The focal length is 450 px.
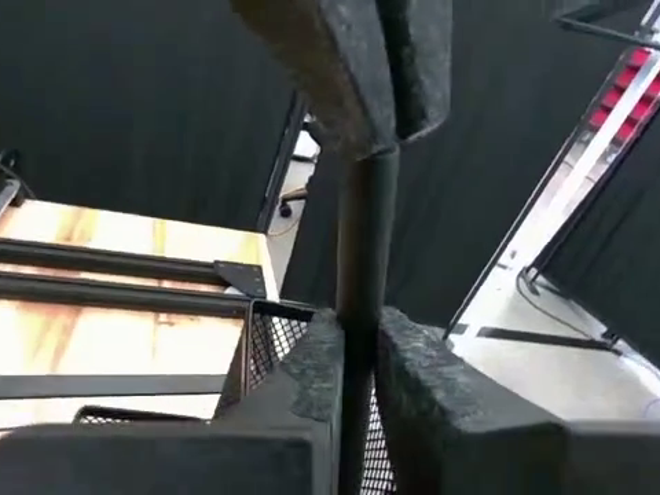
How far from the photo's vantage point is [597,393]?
184.4cm

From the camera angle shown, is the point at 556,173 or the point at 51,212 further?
the point at 556,173

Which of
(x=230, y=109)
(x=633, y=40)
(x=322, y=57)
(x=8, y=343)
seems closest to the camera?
(x=322, y=57)

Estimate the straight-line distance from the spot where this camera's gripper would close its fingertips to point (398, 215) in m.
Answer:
1.372

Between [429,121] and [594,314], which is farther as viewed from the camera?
[594,314]

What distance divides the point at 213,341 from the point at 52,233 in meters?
0.247

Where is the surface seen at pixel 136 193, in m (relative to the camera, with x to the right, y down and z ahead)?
(-0.552, -0.155, 1.240)

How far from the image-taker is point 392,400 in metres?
0.081

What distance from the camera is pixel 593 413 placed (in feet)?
5.689

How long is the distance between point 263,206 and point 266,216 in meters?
0.037

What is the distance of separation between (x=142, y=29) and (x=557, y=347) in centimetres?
205.3

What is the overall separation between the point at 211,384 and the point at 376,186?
1.264 feet

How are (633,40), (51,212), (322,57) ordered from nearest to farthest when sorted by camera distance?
(322,57) → (51,212) → (633,40)

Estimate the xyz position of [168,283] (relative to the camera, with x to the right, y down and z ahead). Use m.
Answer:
(-0.187, 0.042, 0.503)

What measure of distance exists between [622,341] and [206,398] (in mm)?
2438

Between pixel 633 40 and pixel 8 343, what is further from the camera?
pixel 633 40

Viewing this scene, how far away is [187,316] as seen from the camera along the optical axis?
47.9cm

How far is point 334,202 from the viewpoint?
1.405 meters

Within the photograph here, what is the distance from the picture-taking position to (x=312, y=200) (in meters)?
1.395

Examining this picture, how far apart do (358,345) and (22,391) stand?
0.377 meters

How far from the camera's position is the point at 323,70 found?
6.9cm

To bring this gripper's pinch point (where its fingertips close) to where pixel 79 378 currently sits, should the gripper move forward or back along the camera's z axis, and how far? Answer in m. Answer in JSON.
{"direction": "forward", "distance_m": 0.267}

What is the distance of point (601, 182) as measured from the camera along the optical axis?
7.661 ft

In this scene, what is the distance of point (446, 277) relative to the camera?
165.9 cm

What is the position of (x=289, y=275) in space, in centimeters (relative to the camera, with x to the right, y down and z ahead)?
(-14.4, 9.8, 155.1)

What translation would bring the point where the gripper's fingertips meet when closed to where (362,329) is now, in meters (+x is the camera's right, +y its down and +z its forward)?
(0.001, -0.002, -0.015)

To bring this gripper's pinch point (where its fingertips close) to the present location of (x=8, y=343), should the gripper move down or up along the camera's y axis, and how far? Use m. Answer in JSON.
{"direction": "down", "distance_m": 0.067}
